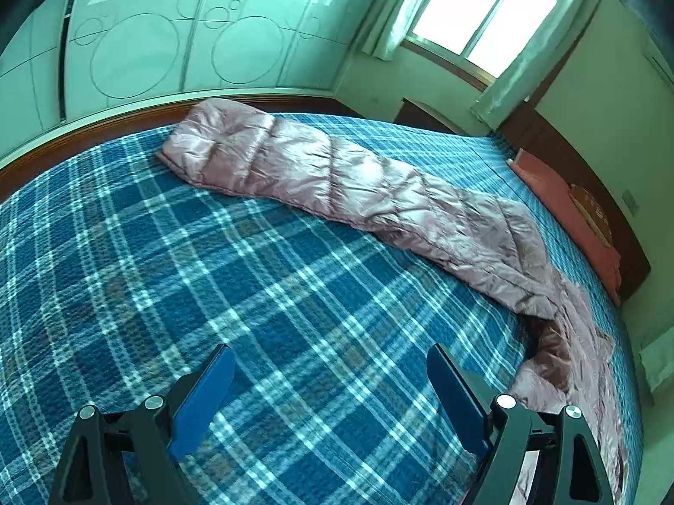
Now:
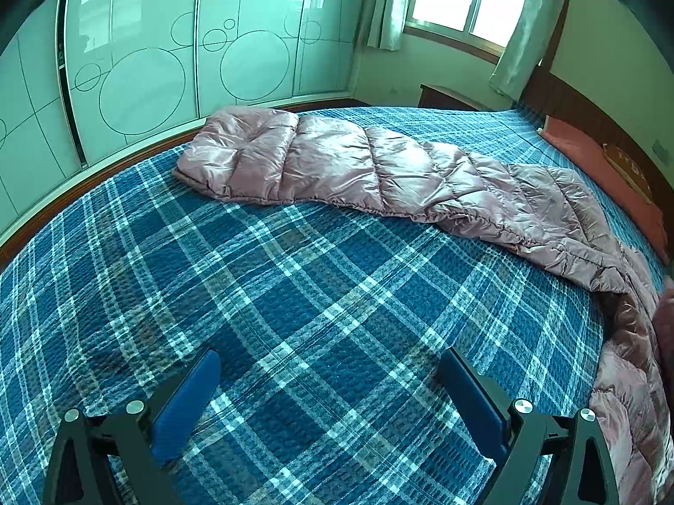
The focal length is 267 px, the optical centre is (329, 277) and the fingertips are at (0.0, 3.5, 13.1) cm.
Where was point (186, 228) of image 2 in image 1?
[160, 204]
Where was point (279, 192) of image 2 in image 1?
[243, 187]
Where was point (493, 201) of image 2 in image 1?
[431, 220]
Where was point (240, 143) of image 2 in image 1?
[218, 136]
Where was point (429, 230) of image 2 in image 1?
[367, 237]
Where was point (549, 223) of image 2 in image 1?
[486, 247]
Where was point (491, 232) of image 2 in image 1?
[423, 247]
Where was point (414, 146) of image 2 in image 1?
[372, 161]
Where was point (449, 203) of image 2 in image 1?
[388, 216]
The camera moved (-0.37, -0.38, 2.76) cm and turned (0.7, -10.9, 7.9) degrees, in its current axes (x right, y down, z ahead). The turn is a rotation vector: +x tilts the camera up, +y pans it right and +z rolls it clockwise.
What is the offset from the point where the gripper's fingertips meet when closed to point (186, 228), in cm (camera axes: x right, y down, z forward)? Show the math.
In image 1: (160, 204)
Lens distortion: too large to triangulate
Depth ≈ 13.5 cm
Right of the camera ≈ -8.2 cm
Down from the camera ≈ -2.8 cm
From the fingertips = (right, down, depth) − fingertips = (-8.2, -2.8, 13.5) − (0.0, 3.5, 13.1) = (-8.2, -6.3, 0.4) cm
Would the fingertips close on that exact spot? no
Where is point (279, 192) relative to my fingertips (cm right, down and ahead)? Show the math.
In image 1: (243, 187)
Lens distortion: too large to triangulate
Depth ≈ 15.0 cm
Right of the camera ≈ -3.0 cm
Down from the camera ≈ -5.0 cm
From the fingertips = (right, down, depth) − fingertips = (-3.0, -5.0, 15.0) − (0.0, 3.5, 13.1) = (-3.0, -8.5, 1.9) cm
Would the fingertips close on that exact spot? no
